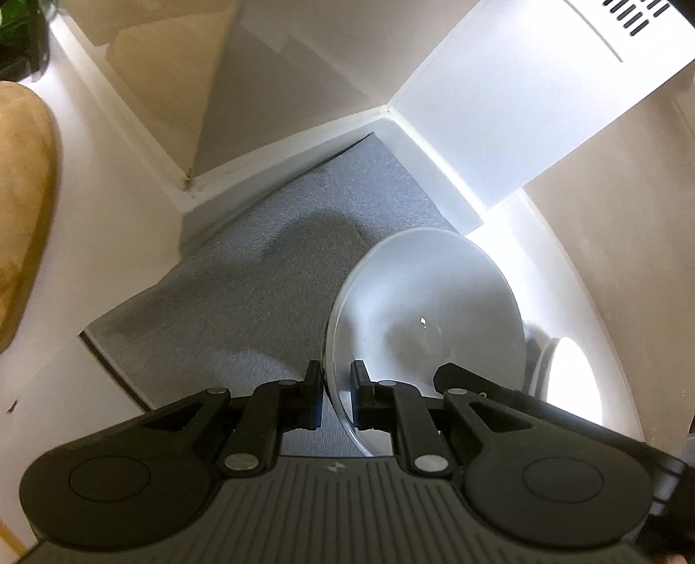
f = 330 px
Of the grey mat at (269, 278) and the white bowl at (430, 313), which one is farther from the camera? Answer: the grey mat
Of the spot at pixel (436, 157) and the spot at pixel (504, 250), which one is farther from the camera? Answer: the spot at pixel (504, 250)
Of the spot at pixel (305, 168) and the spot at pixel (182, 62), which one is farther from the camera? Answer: the spot at pixel (305, 168)
